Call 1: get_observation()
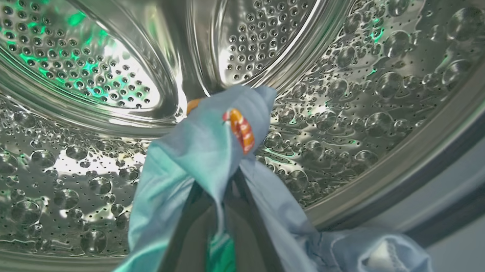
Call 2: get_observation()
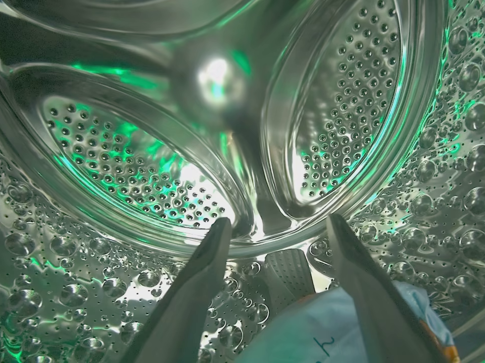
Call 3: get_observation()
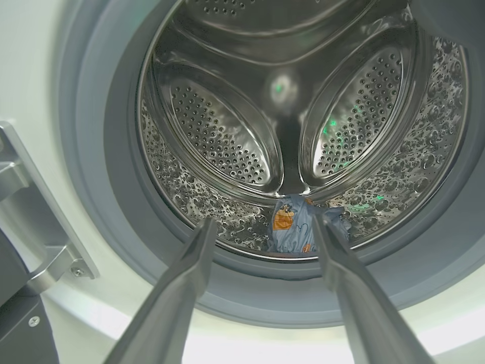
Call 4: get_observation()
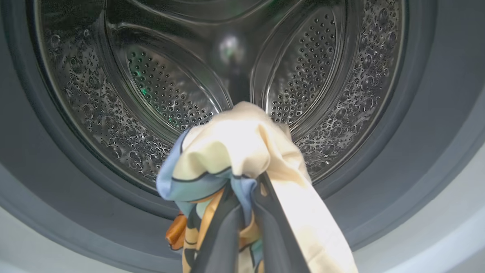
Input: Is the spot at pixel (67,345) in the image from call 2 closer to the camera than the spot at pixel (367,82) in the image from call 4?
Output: yes
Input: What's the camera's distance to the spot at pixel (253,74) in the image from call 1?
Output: 34.9 centimeters
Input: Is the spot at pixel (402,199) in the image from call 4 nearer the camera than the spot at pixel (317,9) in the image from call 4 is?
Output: yes
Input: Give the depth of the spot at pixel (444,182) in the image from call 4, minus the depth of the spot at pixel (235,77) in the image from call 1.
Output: -21.5 centimeters
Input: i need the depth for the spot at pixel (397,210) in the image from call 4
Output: 15.4 centimeters
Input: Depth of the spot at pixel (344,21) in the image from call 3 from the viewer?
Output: 38.9 centimeters
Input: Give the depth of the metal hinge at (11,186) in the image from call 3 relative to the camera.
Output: 15.2 centimeters
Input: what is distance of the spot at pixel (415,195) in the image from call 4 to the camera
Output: 14.6 centimeters
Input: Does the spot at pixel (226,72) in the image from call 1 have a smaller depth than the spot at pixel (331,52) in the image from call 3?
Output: yes
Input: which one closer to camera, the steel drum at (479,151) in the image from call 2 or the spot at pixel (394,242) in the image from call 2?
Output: the steel drum at (479,151) in the image from call 2
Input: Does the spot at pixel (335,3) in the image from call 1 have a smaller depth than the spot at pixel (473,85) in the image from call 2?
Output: no
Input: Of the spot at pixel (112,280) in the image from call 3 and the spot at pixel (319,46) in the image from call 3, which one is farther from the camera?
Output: the spot at pixel (319,46) in the image from call 3
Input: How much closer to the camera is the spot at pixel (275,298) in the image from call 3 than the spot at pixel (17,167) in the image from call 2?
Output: 4.2 centimeters
